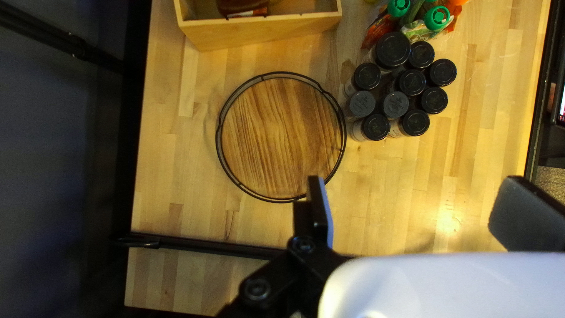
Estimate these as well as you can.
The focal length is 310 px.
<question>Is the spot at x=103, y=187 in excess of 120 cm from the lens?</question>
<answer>No.</answer>
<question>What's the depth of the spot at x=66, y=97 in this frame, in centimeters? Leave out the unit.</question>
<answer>61.7</answer>
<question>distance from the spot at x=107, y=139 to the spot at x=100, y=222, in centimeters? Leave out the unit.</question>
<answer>20.2</answer>
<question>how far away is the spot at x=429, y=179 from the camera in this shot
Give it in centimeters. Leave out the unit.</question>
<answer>61.0</answer>
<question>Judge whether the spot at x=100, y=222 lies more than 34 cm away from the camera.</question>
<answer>Yes.</answer>
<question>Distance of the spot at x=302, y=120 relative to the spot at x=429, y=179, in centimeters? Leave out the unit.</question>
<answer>27.7</answer>
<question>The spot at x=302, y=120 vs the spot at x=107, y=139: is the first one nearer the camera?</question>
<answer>Yes.</answer>
